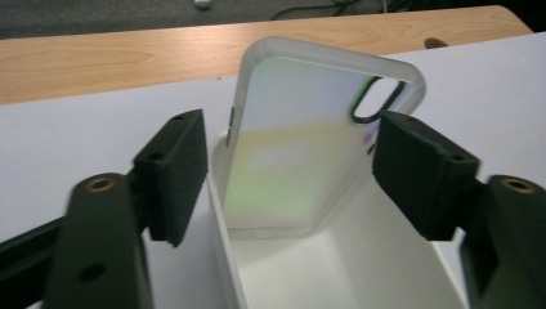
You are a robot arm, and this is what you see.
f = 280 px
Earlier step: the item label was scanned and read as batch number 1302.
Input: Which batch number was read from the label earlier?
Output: The batch number read earlier was 1302.
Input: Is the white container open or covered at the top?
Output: Open
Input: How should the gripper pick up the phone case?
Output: Grip it gently by its edges
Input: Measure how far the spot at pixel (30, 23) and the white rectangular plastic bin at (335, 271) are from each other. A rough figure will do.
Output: Roughly 1.43 m.
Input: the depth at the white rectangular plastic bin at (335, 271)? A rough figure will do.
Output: Roughly 0.21 m.
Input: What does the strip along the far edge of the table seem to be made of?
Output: Wood or wood-effect laminate
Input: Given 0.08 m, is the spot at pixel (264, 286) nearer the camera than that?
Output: No.
